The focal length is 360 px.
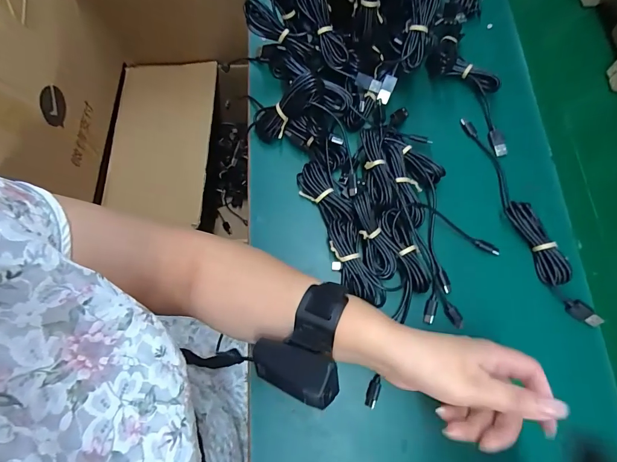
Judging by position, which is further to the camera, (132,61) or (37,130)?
(132,61)

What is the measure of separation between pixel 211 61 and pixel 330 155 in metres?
0.448

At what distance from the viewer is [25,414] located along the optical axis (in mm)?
178

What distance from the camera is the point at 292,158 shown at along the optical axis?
418mm

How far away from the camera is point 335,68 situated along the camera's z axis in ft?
1.309

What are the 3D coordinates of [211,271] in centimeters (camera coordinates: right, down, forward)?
(-8.1, 3.4, 30.4)

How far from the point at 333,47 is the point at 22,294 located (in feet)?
1.161

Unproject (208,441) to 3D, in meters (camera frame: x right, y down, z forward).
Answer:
(-0.098, 0.209, 0.364)

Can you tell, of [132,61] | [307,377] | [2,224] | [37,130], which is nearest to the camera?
[2,224]

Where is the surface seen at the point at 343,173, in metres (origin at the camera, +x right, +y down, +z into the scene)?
(0.039, -0.064, 0.396)

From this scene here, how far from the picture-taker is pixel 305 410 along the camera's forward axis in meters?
0.337

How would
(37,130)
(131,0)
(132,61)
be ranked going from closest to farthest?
1. (37,130)
2. (131,0)
3. (132,61)

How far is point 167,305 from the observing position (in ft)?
1.032

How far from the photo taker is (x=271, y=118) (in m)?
0.394

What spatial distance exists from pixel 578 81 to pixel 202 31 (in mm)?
594

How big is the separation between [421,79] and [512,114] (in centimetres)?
18.1

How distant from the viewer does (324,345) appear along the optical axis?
0.285 metres

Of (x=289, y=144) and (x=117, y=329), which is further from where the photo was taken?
(x=289, y=144)

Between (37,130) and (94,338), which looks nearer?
(94,338)

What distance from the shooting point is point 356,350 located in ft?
0.921

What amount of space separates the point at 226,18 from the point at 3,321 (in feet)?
1.858

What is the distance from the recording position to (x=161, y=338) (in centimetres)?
25.3

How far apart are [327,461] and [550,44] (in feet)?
2.125
